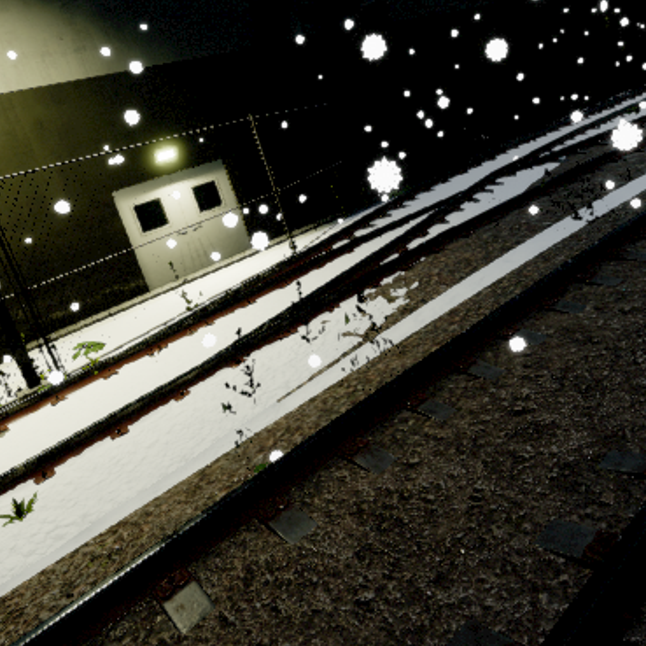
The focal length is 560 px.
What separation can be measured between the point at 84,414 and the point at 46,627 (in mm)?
3719

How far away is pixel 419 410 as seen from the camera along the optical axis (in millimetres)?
4297

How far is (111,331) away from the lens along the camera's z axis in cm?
1102

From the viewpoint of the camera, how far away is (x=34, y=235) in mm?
11810

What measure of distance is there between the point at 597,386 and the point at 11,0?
13.1m

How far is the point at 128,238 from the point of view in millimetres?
12965

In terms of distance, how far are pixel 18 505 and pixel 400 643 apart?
11.5ft

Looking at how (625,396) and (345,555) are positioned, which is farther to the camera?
(625,396)

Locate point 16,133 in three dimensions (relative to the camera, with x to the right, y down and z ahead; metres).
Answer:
(-6.39, -3.97, 11.40)

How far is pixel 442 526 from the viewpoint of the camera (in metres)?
3.19

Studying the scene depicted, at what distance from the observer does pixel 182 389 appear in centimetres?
612

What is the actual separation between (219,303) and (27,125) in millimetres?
6478

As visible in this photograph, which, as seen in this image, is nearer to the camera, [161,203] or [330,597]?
[330,597]

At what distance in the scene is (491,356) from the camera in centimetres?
482

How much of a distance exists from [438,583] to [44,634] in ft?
6.68

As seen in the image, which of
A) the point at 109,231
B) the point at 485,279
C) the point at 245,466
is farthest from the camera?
the point at 109,231

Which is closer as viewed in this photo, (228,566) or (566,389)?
(228,566)

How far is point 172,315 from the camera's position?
10.7m

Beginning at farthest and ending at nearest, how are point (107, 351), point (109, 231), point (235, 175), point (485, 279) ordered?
point (235, 175) → point (109, 231) → point (107, 351) → point (485, 279)

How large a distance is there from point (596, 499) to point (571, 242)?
5034 mm

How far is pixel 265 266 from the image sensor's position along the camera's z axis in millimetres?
12437

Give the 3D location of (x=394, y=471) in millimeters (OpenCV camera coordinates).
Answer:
(469, 955, 3767)

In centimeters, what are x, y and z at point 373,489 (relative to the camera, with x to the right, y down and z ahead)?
(32, 104, 367)
